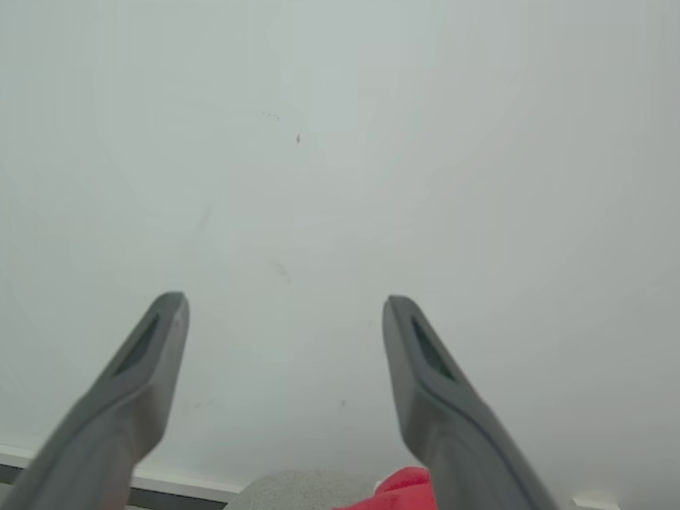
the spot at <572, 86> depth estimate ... 54.1 cm
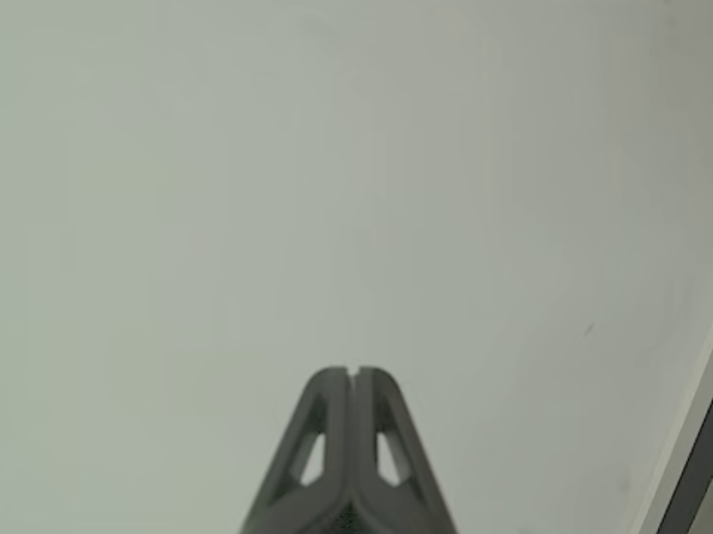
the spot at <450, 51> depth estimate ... 59.3 cm
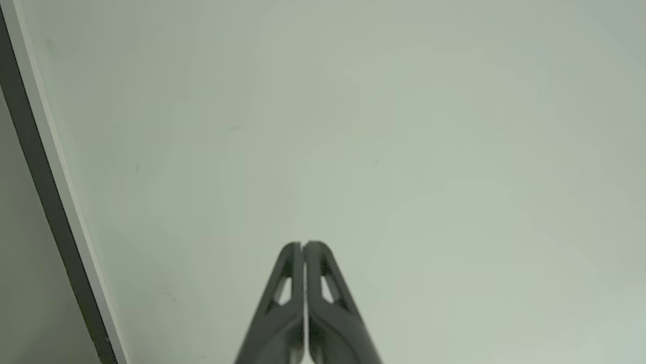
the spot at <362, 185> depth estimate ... 66.8 cm
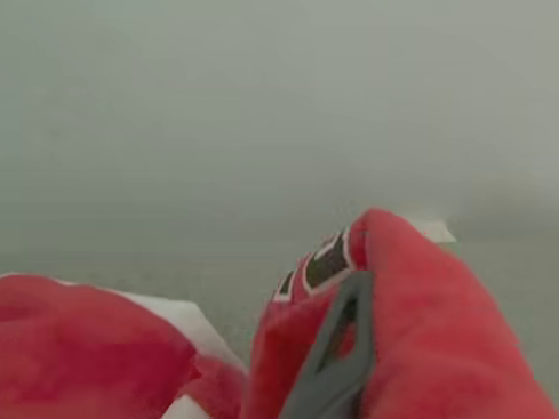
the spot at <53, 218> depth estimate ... 51.4 cm
